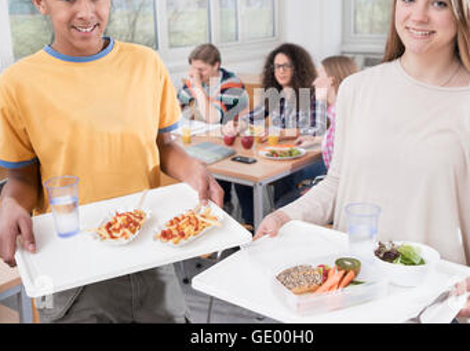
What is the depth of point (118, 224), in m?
1.186
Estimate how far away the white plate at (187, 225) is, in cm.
122.2
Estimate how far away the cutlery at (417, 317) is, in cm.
95.1
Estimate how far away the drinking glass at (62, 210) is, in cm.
119.0
